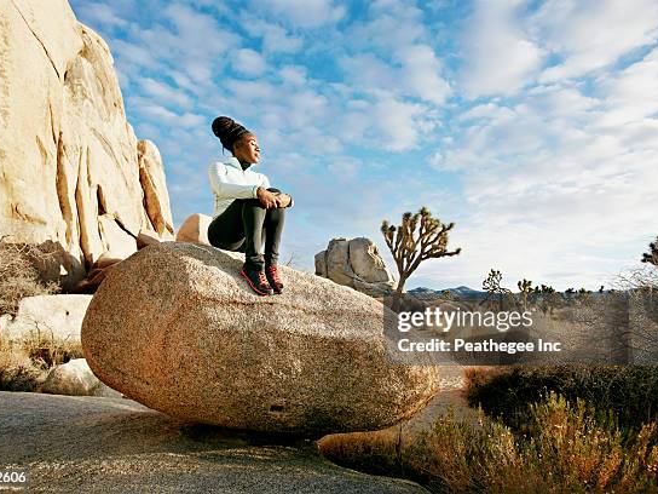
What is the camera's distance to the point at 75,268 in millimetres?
17241

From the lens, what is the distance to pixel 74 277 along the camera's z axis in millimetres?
16962

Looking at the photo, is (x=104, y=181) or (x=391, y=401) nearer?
(x=391, y=401)

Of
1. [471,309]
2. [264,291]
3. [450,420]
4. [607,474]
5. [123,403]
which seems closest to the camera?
[607,474]

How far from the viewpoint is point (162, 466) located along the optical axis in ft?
15.2

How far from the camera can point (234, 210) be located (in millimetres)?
5111

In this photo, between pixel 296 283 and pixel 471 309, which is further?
pixel 471 309

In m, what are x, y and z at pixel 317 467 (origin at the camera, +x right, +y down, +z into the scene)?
(-0.10, 1.96, 5.01)

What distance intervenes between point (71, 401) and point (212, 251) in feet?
12.5

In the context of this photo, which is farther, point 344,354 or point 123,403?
point 123,403

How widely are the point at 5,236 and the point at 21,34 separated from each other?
6114mm

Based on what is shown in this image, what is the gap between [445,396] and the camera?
10.9 meters

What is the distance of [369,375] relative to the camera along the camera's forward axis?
502cm

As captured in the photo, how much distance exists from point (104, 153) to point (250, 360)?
60.4ft

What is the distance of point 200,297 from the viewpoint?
4.68 metres

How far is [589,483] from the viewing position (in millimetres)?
4329

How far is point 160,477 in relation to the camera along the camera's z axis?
442 centimetres

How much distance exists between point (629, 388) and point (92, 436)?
7.27m

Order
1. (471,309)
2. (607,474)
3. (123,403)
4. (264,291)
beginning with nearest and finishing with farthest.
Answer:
(607,474), (264,291), (123,403), (471,309)

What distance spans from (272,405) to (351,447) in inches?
70.3

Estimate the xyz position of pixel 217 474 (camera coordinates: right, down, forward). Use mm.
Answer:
(-906, 1835, 4548)

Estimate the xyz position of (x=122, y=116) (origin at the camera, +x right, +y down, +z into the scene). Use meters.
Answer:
(-8.75, -5.51, 23.74)

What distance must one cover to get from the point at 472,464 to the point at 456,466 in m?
0.14
